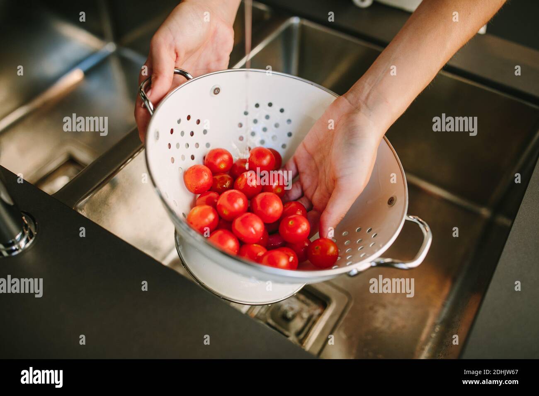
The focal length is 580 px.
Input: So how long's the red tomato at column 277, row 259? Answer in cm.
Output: 3.3 cm.
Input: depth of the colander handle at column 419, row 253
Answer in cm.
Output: 49.3 cm.
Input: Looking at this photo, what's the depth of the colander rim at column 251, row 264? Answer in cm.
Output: 44.2 cm.
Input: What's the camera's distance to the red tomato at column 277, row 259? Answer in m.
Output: 0.524 m.
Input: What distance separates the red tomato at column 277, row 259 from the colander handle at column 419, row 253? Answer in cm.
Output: 12.6 cm.
